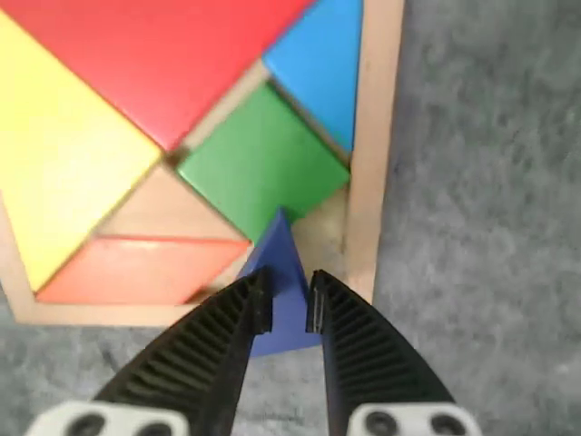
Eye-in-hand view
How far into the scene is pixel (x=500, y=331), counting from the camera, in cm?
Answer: Approximately 14.8 centimetres.
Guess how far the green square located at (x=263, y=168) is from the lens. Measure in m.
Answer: Close to 0.122 metres.
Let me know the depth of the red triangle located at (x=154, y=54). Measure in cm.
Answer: Looks like 10.9 centimetres.
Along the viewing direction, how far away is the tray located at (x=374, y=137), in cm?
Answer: Estimated at 11.7 centimetres.
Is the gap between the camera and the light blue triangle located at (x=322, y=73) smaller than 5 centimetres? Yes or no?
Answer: No
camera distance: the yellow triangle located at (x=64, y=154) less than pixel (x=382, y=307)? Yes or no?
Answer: Yes
